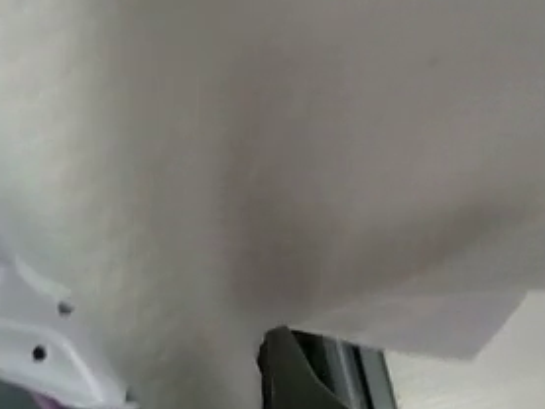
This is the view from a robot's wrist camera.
Between the spot at (6, 290) and the spot at (544, 362), the one more in the foreground is the spot at (6, 290).
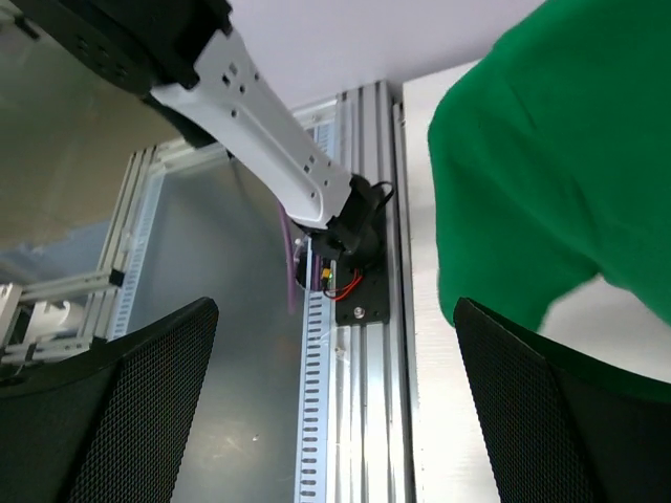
Between the spot at (561, 422) and the spot at (650, 313), the one more in the foreground is the spot at (561, 422).
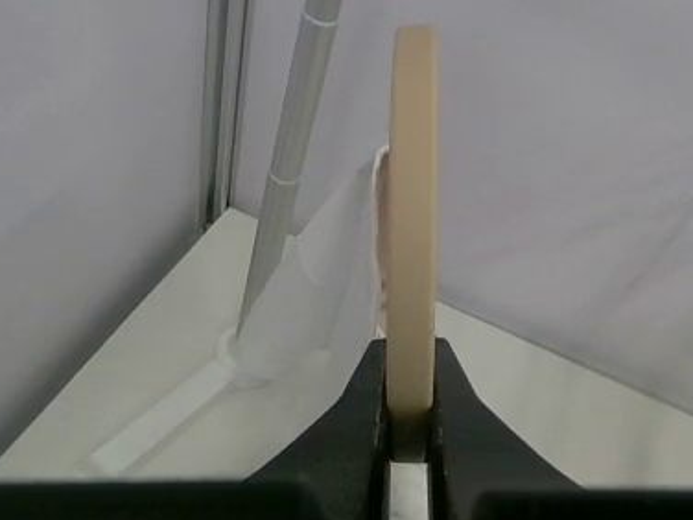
Between the spot at (452, 176) and the spot at (561, 19), the one more in the foreground is the spot at (561, 19).
